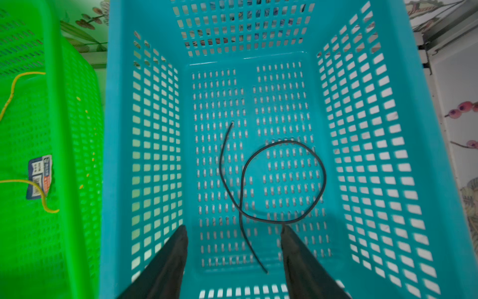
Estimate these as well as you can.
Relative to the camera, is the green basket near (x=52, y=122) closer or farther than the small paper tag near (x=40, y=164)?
closer
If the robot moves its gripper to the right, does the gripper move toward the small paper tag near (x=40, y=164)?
nope
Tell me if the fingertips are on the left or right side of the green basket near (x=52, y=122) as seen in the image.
right
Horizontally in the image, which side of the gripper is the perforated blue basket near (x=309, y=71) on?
right
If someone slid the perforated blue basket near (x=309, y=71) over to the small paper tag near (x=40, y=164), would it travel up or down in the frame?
down
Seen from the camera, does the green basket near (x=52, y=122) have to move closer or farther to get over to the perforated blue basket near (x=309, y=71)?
farther
